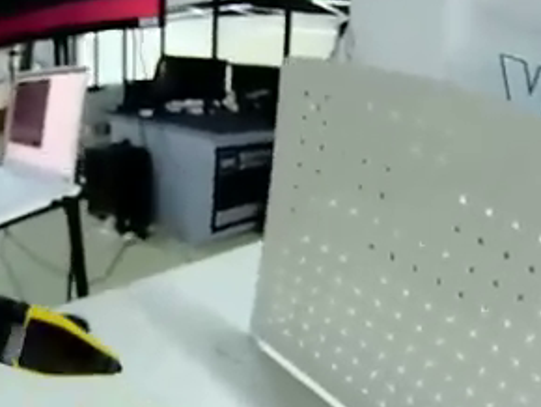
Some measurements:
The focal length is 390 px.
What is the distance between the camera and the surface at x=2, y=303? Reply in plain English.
The distance between the lens and the surface at x=2, y=303 is 13.4cm.
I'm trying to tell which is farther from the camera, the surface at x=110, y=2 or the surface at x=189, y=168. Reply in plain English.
Of the surface at x=110, y=2 and the surface at x=189, y=168, the one sitting further away is the surface at x=189, y=168.
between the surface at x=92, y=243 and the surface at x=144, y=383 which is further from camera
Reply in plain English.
For the surface at x=92, y=243 versus the surface at x=144, y=383, the deeper object is the surface at x=92, y=243.
